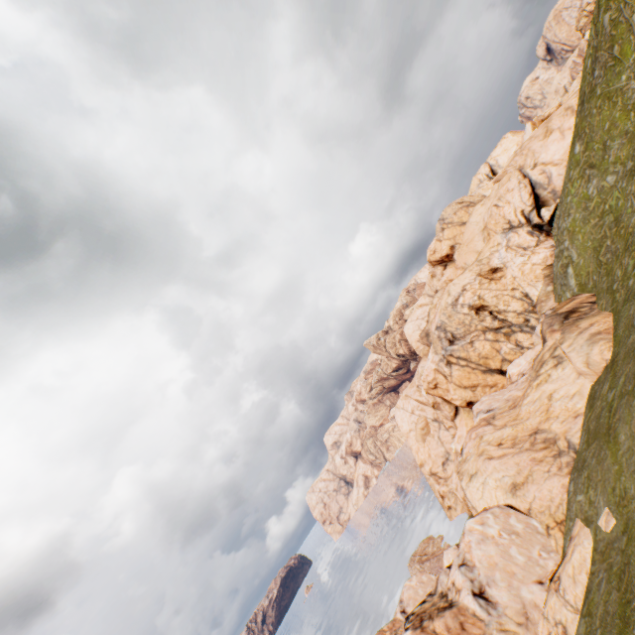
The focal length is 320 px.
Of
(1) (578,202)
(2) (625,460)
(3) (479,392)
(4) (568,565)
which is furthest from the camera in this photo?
(3) (479,392)

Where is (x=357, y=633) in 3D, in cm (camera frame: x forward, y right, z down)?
(6962, 881, 6930)

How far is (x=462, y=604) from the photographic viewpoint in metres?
16.6

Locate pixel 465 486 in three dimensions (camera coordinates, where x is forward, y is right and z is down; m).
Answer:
(25.77, 12.04, 13.73)

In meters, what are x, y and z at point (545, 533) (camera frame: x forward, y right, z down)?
(18.61, 13.35, 12.65)

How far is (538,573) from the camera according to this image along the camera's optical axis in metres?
16.7

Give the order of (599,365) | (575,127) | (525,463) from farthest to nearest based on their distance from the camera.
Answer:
1. (575,127)
2. (525,463)
3. (599,365)

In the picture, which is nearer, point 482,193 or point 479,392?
point 479,392

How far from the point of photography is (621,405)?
14727mm

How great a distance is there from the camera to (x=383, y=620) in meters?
61.9

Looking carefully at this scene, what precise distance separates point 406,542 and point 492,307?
2526 inches

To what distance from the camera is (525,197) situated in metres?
43.7

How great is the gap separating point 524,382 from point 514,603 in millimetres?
20092

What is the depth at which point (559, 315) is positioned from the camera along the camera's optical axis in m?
28.0

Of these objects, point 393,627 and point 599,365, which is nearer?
point 599,365

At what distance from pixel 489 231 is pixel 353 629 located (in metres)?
90.3

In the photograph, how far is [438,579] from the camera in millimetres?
19875

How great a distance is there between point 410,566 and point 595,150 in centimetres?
7158

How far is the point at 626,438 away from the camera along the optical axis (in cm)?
1364

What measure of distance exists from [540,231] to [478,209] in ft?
44.0

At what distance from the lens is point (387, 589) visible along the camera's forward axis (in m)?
69.2

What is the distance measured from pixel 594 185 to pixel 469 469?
27.5 metres

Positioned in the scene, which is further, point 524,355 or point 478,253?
point 478,253
